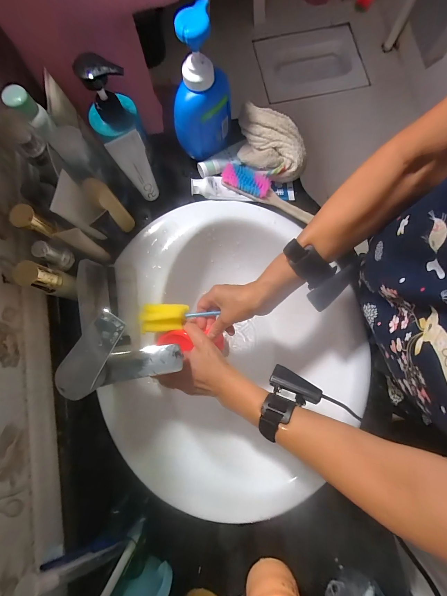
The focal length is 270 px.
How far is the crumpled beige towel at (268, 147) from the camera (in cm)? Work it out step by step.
Edge pixels: (272, 109), (272, 179)
Real span ≈ 12.9 cm
Span in pixels = 179 - 109 = 70 px
Distance = focal length × real span / span in pixels = 270 × 12.9 / 70 = 49.8 cm
